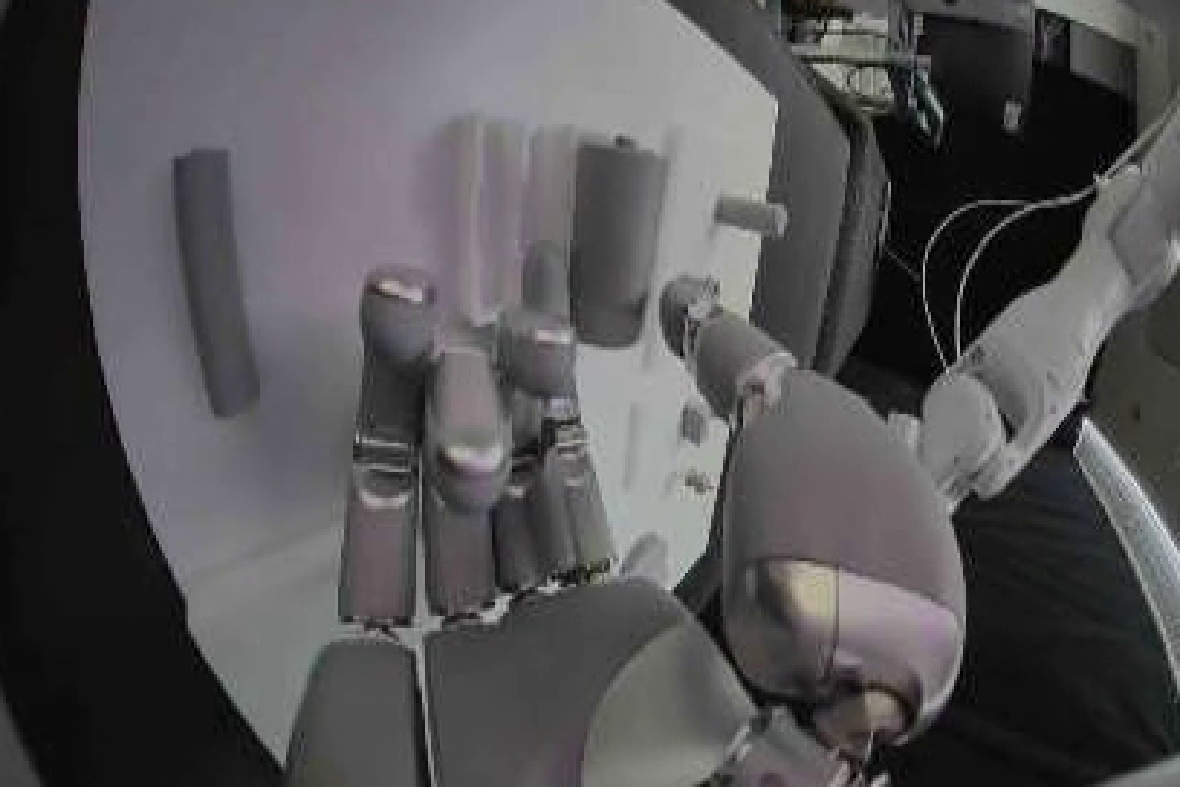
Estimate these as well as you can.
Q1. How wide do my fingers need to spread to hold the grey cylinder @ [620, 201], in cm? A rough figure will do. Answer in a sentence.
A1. A gripper closing on the grey cylinder @ [620, 201] needs an opening of about 3 cm.

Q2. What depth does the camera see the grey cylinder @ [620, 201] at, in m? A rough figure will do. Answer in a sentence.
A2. The depth of the grey cylinder @ [620, 201] is 0.13 m.

